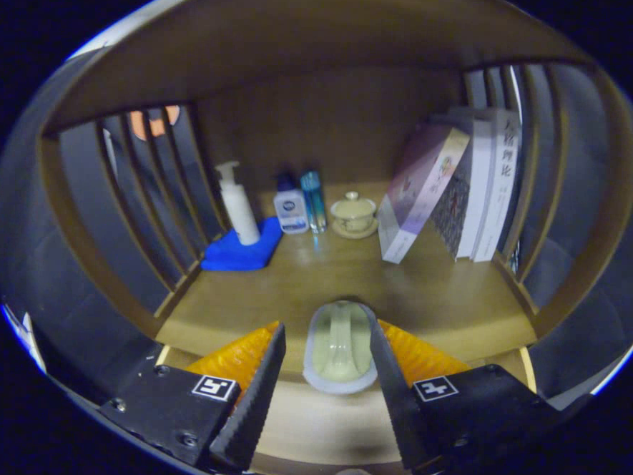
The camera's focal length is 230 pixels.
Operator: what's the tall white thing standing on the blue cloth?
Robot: it's a white pump bottle.
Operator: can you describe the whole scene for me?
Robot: a two-jawed gripper with orange and black parts reaches toward a wooden shelf with slatted sides. a few bottles, a folded blue cloth, a small lidded cup and some books sit towards the back. a pale green, rounded object with a grey rim is at the front between the jaws.
Operator: does the camera sit more than 30 inches from the white pump bottle near column 238, row 202
Robot: no
Operator: What's the spatial distance between the little lidded cup near column 354, row 213 and the spot at pixel column 285, row 80? Tell me briefly.
Robot: Best guess: 12.2 inches.
Operator: Are the camera and the point near column 338, row 273 separated by more than 20 inches?
Robot: no
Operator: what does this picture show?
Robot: it's a fisheye view of a gripper in front of a wooden shelf holding bottles, books and a few other household things.
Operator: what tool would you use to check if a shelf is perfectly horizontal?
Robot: a spirit level
